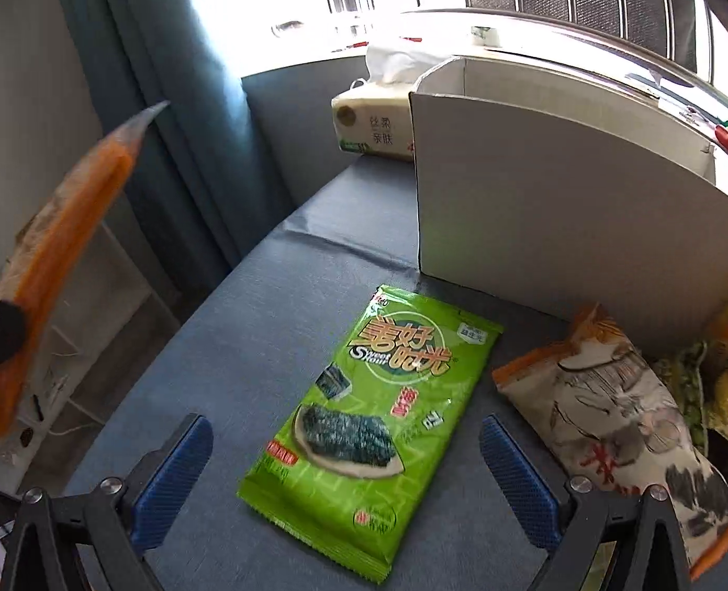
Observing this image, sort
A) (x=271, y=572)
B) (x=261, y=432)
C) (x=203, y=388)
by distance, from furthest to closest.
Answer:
(x=203, y=388)
(x=261, y=432)
(x=271, y=572)

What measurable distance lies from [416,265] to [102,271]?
82.1cm

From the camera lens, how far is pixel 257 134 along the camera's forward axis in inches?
19.33

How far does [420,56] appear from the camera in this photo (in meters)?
0.299

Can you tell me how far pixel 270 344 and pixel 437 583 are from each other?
16.0 cm

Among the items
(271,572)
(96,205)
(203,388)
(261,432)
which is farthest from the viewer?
(203,388)

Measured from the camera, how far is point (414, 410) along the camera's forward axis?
133 mm

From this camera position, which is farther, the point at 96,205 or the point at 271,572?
the point at 271,572

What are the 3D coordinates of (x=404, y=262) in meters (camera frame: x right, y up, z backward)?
(0.028, 0.023, -0.221)

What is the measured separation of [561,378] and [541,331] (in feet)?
0.180

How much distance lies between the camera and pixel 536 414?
4.95 inches

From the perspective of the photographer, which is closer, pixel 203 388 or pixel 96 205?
pixel 96 205

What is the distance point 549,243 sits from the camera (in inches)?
5.72

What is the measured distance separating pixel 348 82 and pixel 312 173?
20.1cm

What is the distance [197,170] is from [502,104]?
1.692 ft

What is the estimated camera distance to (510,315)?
181 mm

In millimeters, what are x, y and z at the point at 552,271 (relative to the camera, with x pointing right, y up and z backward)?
(104, 15, -155)

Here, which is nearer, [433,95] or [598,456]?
[598,456]

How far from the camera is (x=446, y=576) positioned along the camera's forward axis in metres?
0.093

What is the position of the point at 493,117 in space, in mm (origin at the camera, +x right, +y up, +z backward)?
(57, 78, -117)

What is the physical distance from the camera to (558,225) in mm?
136

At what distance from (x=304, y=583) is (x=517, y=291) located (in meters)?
0.192

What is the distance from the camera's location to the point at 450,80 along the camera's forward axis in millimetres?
212
